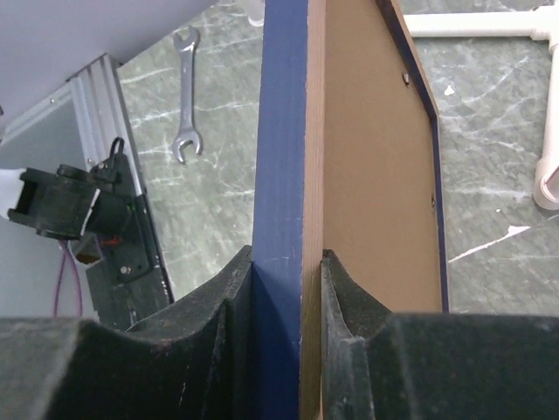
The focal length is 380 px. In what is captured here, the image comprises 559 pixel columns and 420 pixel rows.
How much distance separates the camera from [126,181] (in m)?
0.591

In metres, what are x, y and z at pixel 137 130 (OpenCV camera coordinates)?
(-0.223, -0.125, 0.612)

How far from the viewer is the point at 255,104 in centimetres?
53.2

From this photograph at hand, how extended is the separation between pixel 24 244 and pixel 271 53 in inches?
27.18

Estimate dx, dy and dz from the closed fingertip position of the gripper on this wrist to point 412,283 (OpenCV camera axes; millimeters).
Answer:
(93, 35, 119)

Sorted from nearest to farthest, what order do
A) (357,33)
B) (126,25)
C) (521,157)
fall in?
(357,33)
(521,157)
(126,25)

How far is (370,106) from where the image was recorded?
0.213m

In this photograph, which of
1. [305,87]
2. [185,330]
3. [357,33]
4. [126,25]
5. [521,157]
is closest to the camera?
[185,330]

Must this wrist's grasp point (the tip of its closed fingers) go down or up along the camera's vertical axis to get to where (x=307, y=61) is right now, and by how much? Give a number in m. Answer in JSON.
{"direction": "up", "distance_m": 0.068}

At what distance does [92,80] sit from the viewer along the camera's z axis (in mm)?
670

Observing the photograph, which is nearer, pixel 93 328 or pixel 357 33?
pixel 93 328

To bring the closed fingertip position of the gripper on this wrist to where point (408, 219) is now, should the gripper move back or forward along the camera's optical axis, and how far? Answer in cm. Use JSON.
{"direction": "forward", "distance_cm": 12.4}

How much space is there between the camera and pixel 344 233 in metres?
0.167

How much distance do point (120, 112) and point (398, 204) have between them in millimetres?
529

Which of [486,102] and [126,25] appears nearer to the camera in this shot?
[486,102]

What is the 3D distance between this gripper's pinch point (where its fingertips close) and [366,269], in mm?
58

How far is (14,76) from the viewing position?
0.654m

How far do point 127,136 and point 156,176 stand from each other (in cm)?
9.3

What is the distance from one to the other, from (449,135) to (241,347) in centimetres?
39.8

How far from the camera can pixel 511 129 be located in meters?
0.394

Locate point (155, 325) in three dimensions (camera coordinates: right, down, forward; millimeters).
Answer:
(-24, 23, 76)

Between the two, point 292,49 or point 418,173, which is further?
point 418,173

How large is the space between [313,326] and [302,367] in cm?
1.3

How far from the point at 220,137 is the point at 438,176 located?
0.991 ft

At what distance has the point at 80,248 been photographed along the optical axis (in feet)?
1.974

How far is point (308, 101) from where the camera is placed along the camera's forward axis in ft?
0.410

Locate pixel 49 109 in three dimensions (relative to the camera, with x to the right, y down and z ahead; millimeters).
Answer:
(-414, -181, 704)
